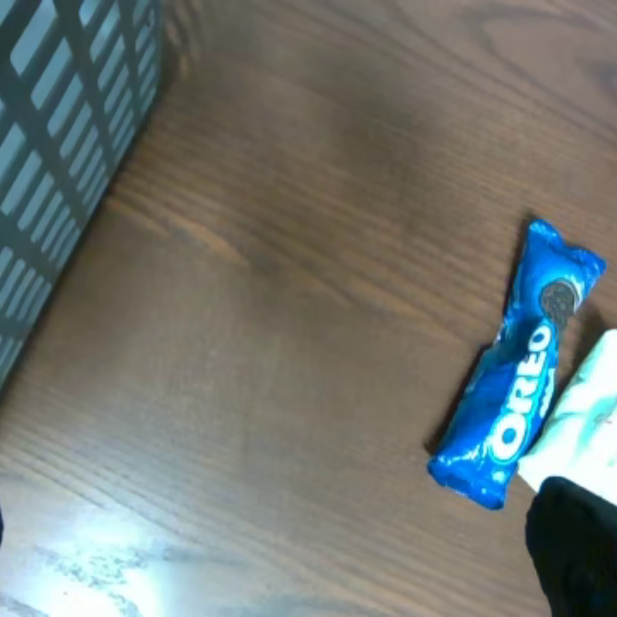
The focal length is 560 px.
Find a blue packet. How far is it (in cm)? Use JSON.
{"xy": [503, 408], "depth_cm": 34.1}
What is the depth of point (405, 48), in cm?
42.1
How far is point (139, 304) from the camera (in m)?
0.375
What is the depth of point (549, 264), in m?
0.367
